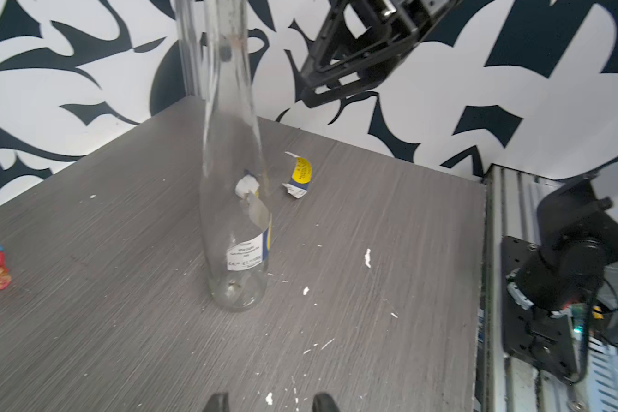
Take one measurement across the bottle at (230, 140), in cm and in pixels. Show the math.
Real span ≈ 4.8 cm
Edges: (203, 142), (259, 139)
Span in pixels = √((259 − 203)² + (142 − 139)²) = 56 px
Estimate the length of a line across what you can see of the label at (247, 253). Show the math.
Real span ≈ 4.9 cm
Edges: (227, 264), (269, 243)
Span in pixels = √((269 − 227)² + (264 − 243)²) = 47 px
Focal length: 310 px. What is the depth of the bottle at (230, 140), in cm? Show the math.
Depth = focal length × real span ÷ span in pixels = 310 × 4.8 ÷ 56 = 26.6 cm
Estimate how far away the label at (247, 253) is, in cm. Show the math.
Depth = focal length × real span ÷ span in pixels = 310 × 4.9 ÷ 47 = 32.3 cm
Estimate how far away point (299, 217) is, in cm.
51.4
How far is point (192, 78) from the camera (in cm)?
81.2
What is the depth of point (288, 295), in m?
0.410
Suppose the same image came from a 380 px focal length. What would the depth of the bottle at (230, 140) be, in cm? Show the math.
Depth = focal length × real span ÷ span in pixels = 380 × 4.8 ÷ 56 = 32.6 cm
